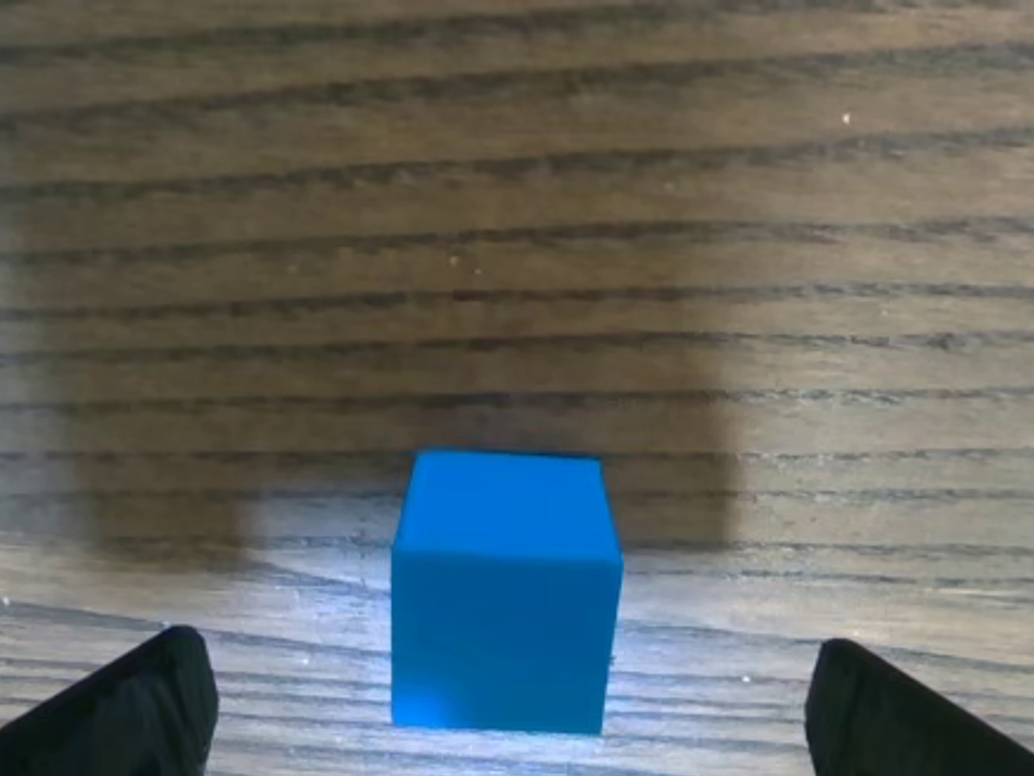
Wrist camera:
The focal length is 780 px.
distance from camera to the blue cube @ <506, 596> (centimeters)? Approximately 8.8 centimeters.
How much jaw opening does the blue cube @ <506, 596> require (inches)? I'd put it at 1.0 inches.
